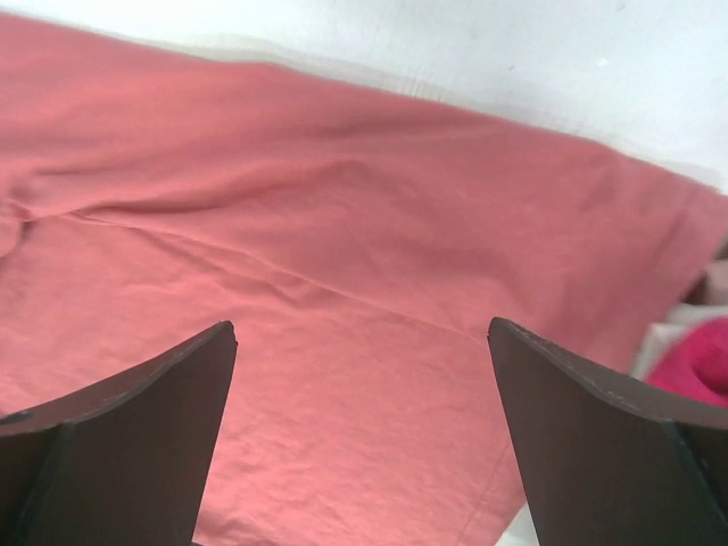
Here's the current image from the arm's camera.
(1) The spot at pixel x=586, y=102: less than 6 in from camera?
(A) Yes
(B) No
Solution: B
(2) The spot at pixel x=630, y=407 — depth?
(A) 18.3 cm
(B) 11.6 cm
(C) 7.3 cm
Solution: C
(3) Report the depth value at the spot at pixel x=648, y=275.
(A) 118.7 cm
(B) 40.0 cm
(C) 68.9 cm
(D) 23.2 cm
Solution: D
